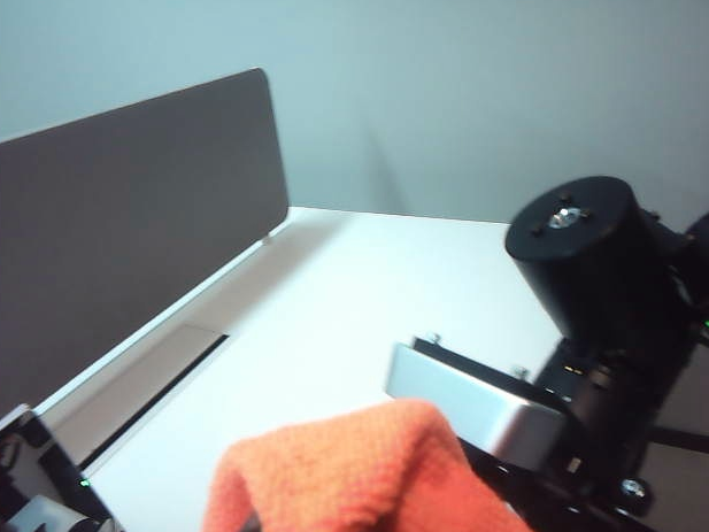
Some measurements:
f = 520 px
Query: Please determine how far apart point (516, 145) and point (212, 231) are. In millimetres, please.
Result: roughly 689 millimetres
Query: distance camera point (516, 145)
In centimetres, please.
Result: roughly 116.3 centimetres
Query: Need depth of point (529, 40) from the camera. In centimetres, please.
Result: roughly 104.8 centimetres
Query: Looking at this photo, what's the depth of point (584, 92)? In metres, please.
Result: roughly 1.051 metres
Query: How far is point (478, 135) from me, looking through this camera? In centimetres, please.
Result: roughly 118.8 centimetres
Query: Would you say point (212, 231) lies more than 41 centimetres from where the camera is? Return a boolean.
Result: true
